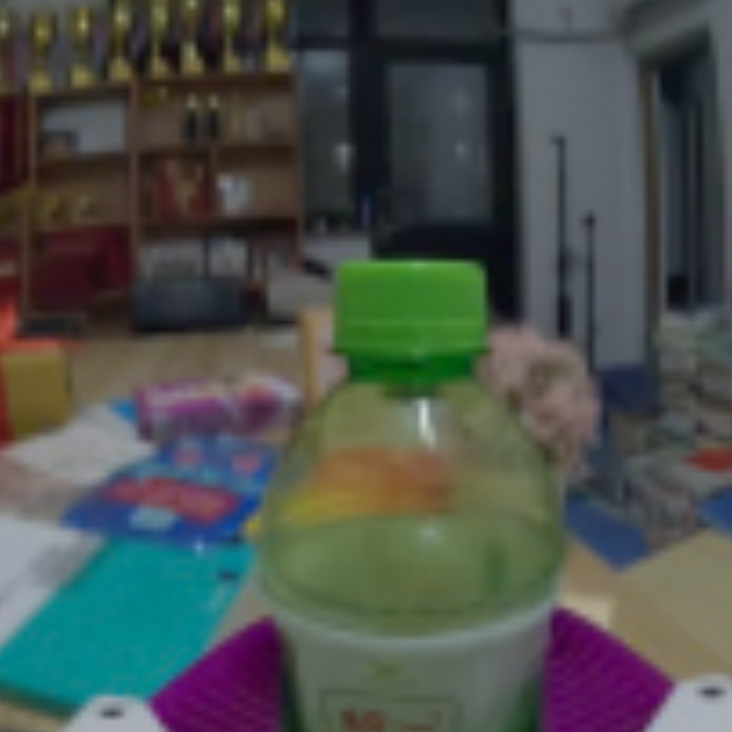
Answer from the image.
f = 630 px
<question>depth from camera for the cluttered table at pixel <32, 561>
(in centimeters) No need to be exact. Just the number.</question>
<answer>39</answer>
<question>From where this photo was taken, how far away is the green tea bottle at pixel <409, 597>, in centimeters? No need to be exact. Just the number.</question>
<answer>9</answer>
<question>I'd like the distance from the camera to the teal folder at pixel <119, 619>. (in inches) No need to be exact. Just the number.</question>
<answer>13</answer>
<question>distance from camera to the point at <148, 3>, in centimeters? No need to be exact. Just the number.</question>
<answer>283</answer>
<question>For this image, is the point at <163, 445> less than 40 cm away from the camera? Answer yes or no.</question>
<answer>No</answer>
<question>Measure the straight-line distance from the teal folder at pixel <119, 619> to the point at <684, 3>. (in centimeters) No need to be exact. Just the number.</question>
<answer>354</answer>
